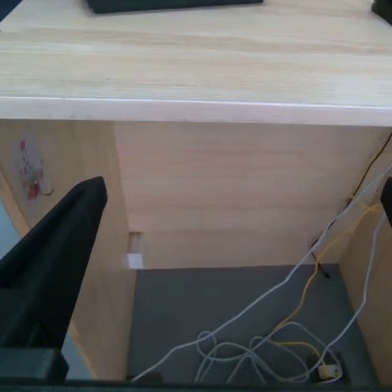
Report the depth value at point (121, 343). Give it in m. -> 0.940 m
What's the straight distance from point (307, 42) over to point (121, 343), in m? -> 0.852 m
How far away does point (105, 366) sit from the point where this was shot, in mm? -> 762 mm
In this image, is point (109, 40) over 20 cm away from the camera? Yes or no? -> yes
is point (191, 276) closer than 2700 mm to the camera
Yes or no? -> yes
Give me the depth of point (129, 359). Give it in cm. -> 104.2 cm
